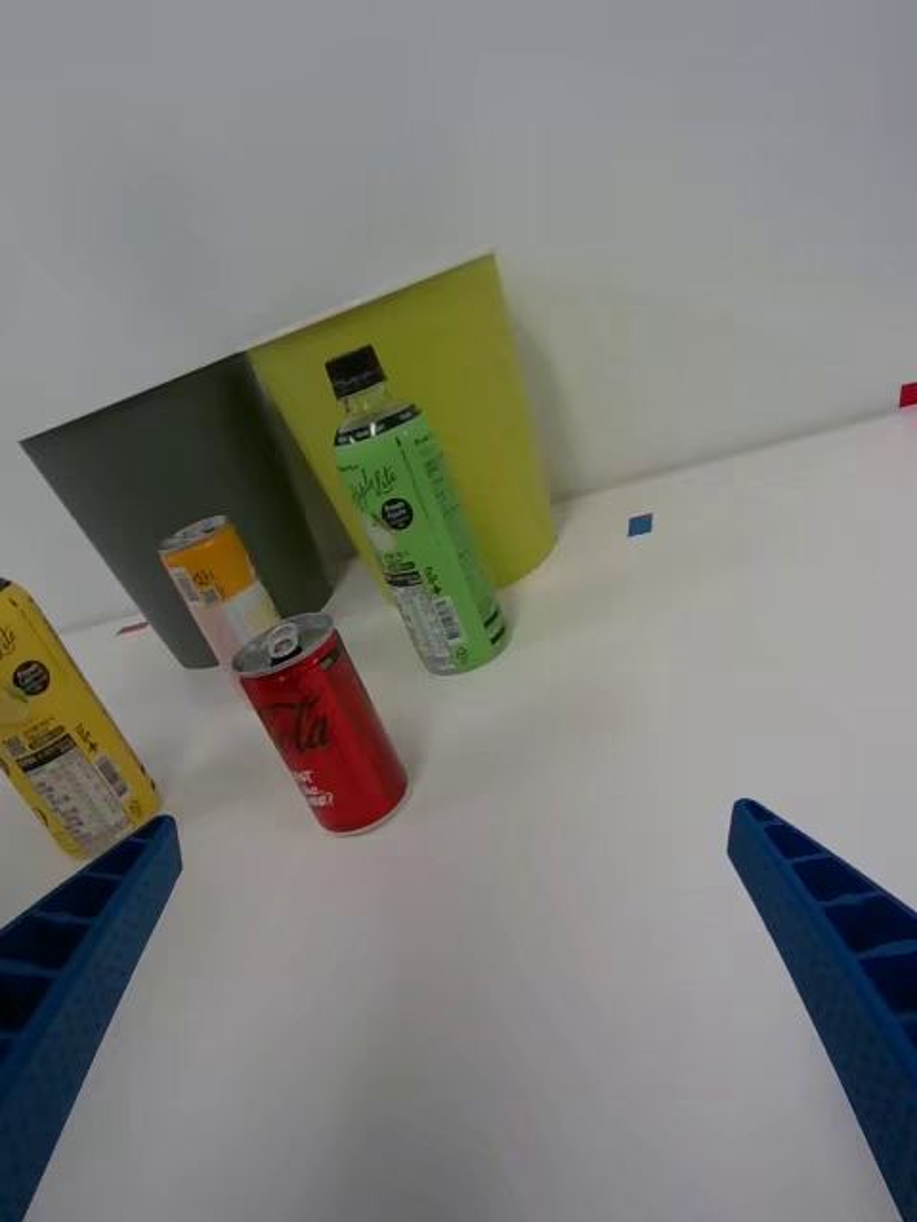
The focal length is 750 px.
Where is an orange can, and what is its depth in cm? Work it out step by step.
Position in the image: (213, 590)
Endpoints: (189, 608), (255, 569)
Size in pixels = sqrt((255 - 189)**2 + (608 - 569)**2) = 77 px
Physical size ~ 5.1 cm
Distance = focal length * physical size / size in pixels = 750 * 5.1 / 77 = 49.7 cm
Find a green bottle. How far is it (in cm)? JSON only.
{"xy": [411, 526], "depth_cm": 44.3}
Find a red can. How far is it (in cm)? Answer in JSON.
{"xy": [321, 724], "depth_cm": 35.0}
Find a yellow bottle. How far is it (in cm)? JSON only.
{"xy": [54, 736], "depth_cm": 41.8}
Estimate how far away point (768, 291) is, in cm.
59.7
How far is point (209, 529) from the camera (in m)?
0.50
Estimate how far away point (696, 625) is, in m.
0.45
